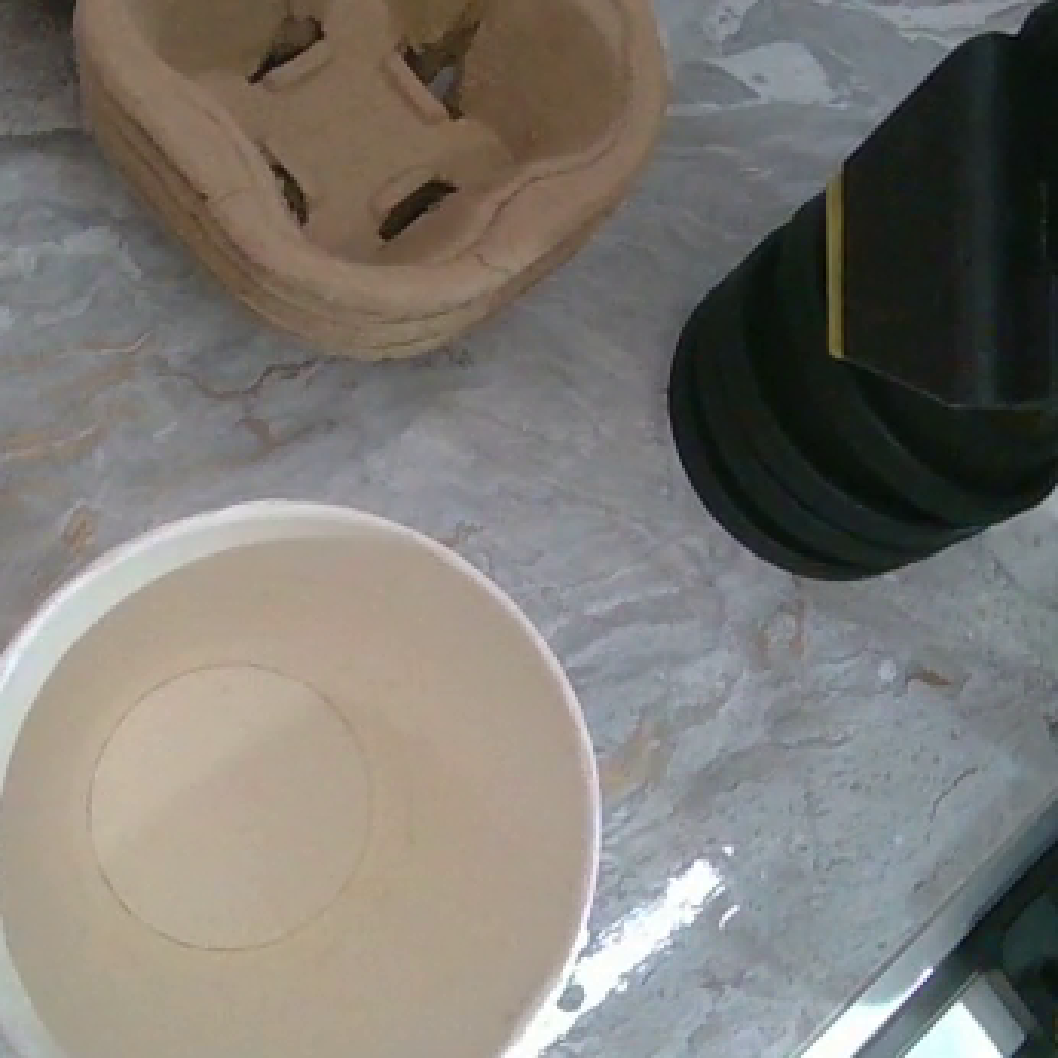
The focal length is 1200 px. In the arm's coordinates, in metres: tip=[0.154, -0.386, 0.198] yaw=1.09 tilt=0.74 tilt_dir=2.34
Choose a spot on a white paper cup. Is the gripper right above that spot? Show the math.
White paper cup: at (273, 824)
Spot straight below the gripper: (246, 889)
Gap right in the picture ≈ 0.006 m
Gap up in the picture ≈ 0.013 m
Picture right, in the arm's axes = (cos(yaw), sin(yaw)) = (cos(1.09), sin(1.09)) = (0.462, 0.887)
Picture up, in the arm's axes = (-sin(yaw), cos(yaw)) = (-0.887, 0.462)
Move = gap right × picture right + gap up × picture up = 0.006 × (0.462, 0.887) + 0.013 × (-0.887, 0.462) = (-0.009, 0.011) m
Goal = tip + move = (0.154, -0.386) + (-0.009, 0.011) = (0.145, -0.375) m
Distance to move = √((-0.009)² + 0.011²) = 0.014 m
Lined up (within 0.02 m)? 0.014 < 0.02, so yes
